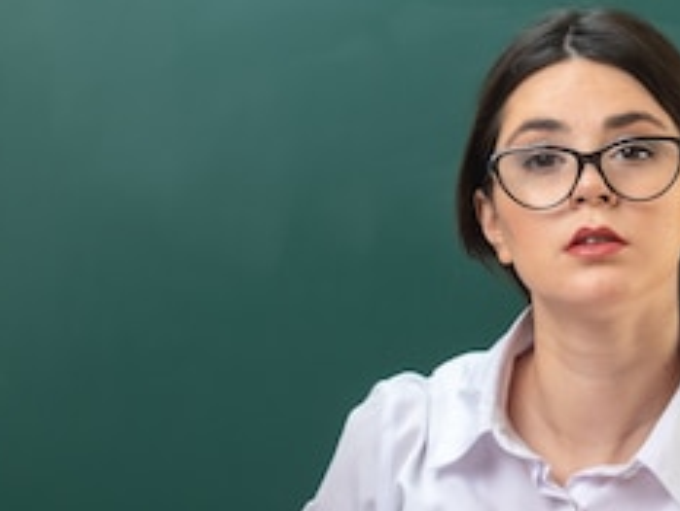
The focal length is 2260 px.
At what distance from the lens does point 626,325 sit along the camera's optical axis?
2130mm

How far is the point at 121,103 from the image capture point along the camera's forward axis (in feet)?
8.59

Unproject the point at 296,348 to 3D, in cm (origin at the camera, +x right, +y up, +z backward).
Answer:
(-5, -11, -260)

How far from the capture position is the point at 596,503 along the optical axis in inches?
83.8

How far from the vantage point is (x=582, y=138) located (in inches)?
84.1

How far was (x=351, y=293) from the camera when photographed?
2.61 meters

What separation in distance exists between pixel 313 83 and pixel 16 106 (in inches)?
13.6

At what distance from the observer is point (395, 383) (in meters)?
2.34

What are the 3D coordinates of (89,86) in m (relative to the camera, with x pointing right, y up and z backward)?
(-0.29, 0.19, -2.62)

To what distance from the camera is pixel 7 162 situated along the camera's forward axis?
2629 millimetres

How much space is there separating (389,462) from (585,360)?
0.80 ft

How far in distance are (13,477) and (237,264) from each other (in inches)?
14.2

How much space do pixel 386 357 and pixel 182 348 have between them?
0.24 m

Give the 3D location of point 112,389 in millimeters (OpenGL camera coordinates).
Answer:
(-263, -155, -2607)

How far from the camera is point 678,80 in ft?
7.16

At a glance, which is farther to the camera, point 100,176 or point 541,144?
point 100,176

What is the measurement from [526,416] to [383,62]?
1.83ft

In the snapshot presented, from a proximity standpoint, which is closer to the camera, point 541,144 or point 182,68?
point 541,144

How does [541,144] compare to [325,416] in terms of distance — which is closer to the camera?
[541,144]

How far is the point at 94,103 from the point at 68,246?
0.17 metres

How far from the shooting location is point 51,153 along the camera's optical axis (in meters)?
2.63
